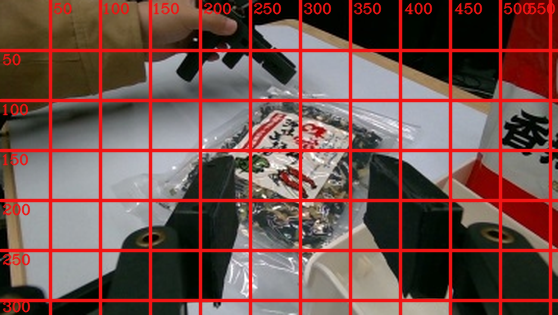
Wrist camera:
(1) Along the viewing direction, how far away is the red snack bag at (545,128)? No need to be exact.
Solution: ~205 mm
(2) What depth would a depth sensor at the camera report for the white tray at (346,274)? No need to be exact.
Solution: ~225 mm
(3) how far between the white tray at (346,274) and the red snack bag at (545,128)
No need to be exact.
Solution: ~160 mm
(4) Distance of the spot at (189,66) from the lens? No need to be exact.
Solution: ~401 mm
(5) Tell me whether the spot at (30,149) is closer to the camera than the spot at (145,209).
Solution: no
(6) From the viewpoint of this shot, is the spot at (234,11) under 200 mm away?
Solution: no
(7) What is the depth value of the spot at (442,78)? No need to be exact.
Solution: ~1917 mm
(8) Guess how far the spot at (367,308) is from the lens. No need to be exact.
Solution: ~220 mm
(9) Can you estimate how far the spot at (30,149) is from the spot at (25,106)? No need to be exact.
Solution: ~50 mm
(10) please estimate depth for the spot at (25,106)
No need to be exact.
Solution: ~338 mm
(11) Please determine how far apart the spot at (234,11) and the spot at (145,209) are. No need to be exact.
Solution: ~248 mm
